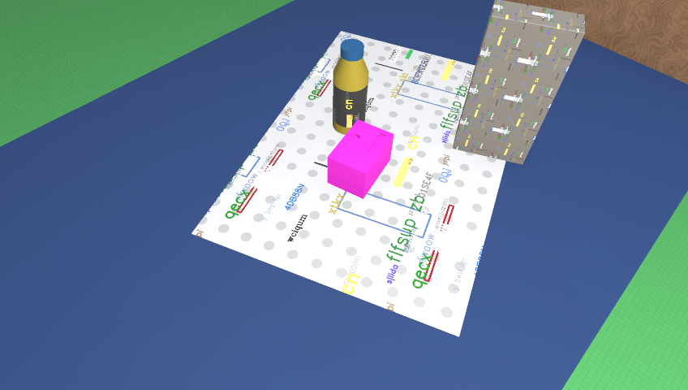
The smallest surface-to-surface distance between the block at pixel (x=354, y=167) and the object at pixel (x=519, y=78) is 9 centimetres.
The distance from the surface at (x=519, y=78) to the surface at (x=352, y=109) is 22 centimetres.
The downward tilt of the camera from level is 51°.
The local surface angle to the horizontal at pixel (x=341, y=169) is 90°.
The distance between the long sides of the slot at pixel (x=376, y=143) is 1 centimetre.
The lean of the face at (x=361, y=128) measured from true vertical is 90°.
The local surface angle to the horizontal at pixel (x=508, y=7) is 0°.
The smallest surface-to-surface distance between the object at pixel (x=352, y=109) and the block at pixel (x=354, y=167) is 2 centimetres.
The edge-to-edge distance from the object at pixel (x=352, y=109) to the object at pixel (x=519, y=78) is 13 centimetres.
